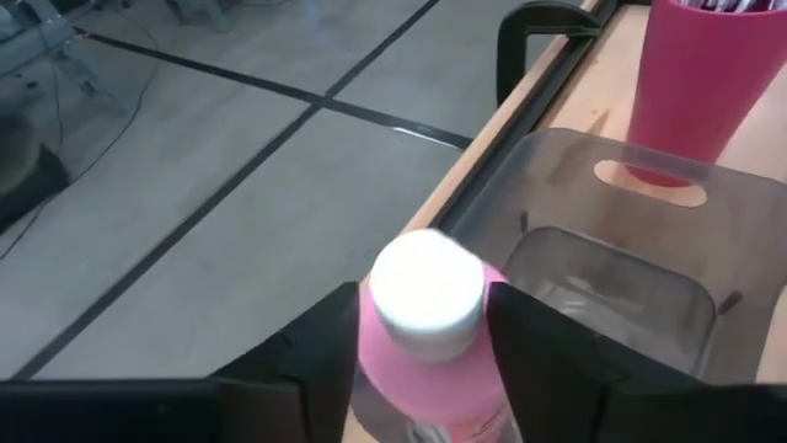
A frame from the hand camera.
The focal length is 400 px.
> Measuring horizontal pixel position from the image's left edge, is the red cup farther from that edge than the white cap seen at (427, 271)?
yes
> If the red cup were pushed straight away from the white cap seen at (427, 271), which way would it move from the camera's view, left or right?
right
> With fake shallow focus locked on the nearest part of the scene, which of the white cap seen at (427, 271) or the red cup would look softer?
the red cup
> Which of the white cap seen at (427, 271) or the red cup could a straight wire from the camera reach only using the longer length?
the red cup
